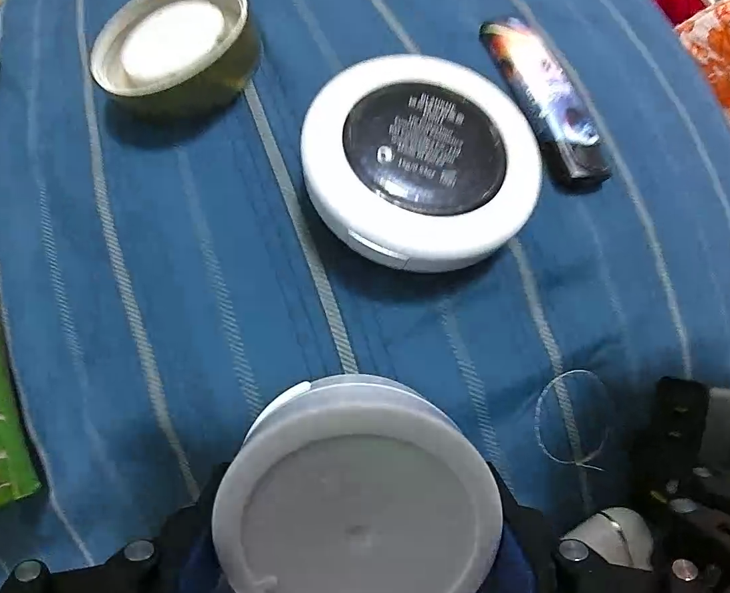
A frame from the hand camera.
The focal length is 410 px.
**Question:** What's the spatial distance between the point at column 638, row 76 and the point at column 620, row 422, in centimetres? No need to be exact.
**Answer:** I'd say 17 cm.

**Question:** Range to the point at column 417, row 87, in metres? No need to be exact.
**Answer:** About 0.12 m.

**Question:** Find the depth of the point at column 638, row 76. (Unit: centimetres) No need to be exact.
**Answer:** Approximately 15 cm.

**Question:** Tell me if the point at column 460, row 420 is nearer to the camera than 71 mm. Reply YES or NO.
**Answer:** NO

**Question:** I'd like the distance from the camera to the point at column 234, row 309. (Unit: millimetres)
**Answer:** 135 mm.

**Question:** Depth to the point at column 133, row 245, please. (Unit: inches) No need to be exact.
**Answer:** Maybe 5 in.

